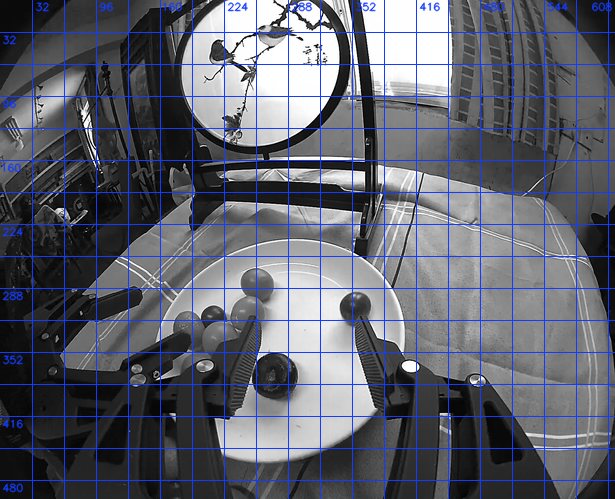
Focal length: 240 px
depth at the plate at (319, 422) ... 159 millimetres
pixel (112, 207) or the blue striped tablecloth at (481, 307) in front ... the blue striped tablecloth at (481, 307)
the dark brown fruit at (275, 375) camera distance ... 180 millimetres
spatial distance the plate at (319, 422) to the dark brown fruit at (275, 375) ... 55 millimetres
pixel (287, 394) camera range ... 185 millimetres
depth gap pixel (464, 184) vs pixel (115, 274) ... 68 millimetres
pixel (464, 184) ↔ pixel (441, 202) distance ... 123 millimetres
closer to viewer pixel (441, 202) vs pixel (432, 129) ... pixel (441, 202)
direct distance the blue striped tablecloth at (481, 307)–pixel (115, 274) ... 605 millimetres
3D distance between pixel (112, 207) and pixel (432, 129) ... 3987 millimetres
